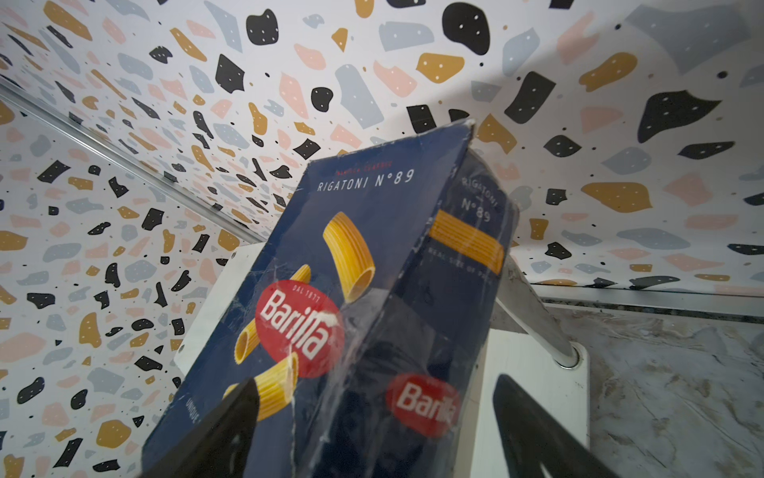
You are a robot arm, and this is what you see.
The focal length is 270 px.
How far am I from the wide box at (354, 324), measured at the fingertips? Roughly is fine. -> Measured from the fingertips, the wide box at (354, 324) is 2 cm away.
